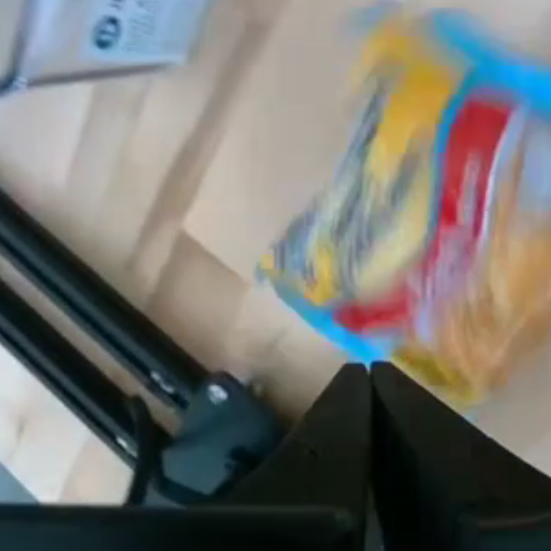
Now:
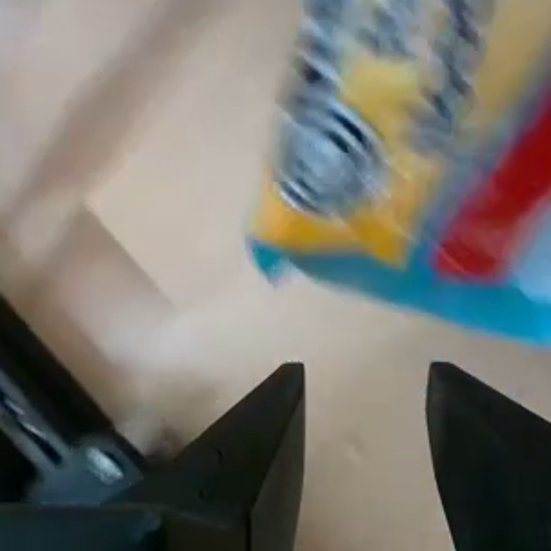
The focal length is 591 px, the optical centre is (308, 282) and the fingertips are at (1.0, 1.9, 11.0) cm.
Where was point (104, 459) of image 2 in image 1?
[216, 388]
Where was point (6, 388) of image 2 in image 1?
[151, 364]
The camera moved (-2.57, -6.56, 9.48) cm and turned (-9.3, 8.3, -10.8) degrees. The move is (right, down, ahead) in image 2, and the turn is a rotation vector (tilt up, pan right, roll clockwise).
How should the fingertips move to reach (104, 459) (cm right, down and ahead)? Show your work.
Same point in image 1: (216, 388)
Lens distortion: small
With the camera's turn undone = (216, 388) rotated by (9.3, -8.3, 10.8) degrees = (118, 266)
Shift in y = 266 − 459 = -193 px
Pixels from centre = 266 − 282 = -16 px
Depth = (focal length × move down − pixels from centre × move ahead) ÷ shift = (591 × (-6.56) − (-16) × 9.48) ÷ (-193) = (-3876.96 − (-151.68)) ÷ (-193) = -3725.28 ÷ (-193) = 19.3 cm
Right of the camera = (x − centre x) × depth ÷ focal length = (104 − 308) × 19.3 ÷ 591 = -6.7 cm
Down from the camera = (y − centre y) × depth ÷ focal length = (459 − 282) × 19.3 ÷ 591 = 5.8 cm
Offset = (right, down, depth) − fingertips = (-6.7, 5.8, 19.3) − (1.0, 1.9, 11.0) = (-7.7, 3.9, 8.3) cm
Is that point where the fingertips would close? no
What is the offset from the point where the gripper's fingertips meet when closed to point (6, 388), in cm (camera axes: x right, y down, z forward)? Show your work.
Same point in image 1: (151, 364)
Lens distortion: small
With the camera's turn undone = (151, 364) rotated by (9.3, -8.3, 10.8) degrees = (52, 229)
Shift in y = 229 − 388 = -159 px
Pixels from centre = 229 − 282 = -53 px
Depth = (focal length × move down − pixels from centre × move ahead) ÷ shift = (591 × (-6.56) − (-53) × 9.48) ÷ (-159) = (-3876.96 − (-502.44)) ÷ (-159) = -3374.52 ÷ (-159) = 21.2 cm
Right of the camera = (x − centre x) × depth ÷ focal length = (6 − 308) × 21.2 ÷ 591 = -10.8 cm
Down from the camera = (y − centre y) × depth ÷ focal length = (388 − 282) × 21.2 ÷ 591 = 3.8 cm
Offset = (right, down, depth) − fingertips = (-10.8, 3.8, 21.2) − (1.0, 1.9, 11.0) = (-11.8, 1.9, 10.2) cm
Is that point where the fingertips would close? no
